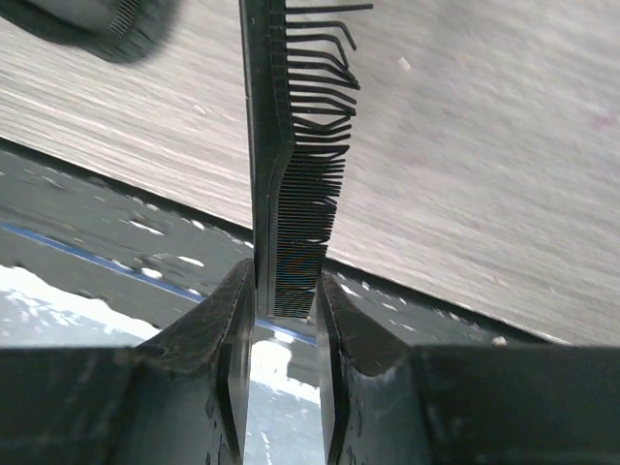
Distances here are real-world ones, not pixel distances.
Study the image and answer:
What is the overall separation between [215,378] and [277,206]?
0.064 metres

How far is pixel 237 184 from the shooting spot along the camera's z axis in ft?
0.700

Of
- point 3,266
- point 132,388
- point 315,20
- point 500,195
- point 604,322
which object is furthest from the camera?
point 3,266

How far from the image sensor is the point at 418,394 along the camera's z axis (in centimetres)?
4.0

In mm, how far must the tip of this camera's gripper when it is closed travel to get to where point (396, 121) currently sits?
83

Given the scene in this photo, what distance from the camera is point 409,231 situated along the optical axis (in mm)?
210

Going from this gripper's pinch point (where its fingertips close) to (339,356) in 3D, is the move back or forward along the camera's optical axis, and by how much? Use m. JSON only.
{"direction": "back", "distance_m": 0.064}

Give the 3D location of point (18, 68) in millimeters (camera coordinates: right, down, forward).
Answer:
(-142, -80, 198)

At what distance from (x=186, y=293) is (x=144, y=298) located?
0.032 meters

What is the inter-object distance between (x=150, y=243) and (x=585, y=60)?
0.229 metres

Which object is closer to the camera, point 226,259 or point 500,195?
point 500,195

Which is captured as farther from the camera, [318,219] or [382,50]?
[382,50]

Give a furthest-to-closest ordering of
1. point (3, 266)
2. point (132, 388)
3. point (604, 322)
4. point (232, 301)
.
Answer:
point (3, 266), point (604, 322), point (232, 301), point (132, 388)

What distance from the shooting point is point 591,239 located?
0.193 m

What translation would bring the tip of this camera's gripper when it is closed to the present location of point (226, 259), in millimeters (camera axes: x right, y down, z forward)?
(-42, -2, 96)

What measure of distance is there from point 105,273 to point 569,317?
0.905ft

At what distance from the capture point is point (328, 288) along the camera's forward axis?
0.407 feet

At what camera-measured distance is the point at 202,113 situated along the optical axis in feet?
0.637

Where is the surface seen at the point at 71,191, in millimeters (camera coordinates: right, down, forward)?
(-139, -24, 239)

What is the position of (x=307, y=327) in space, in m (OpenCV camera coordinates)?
(-0.002, 0.060, 0.264)

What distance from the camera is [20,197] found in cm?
25.1

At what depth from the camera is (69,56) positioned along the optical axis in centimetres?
19.0

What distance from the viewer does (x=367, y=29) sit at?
6.29 inches

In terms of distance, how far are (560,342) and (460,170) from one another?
0.405 ft

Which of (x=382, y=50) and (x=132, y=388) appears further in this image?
(x=382, y=50)

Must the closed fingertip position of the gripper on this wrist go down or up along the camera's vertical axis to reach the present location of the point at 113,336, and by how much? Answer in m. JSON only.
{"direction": "down", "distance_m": 0.062}

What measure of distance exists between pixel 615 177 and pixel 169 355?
18.7cm
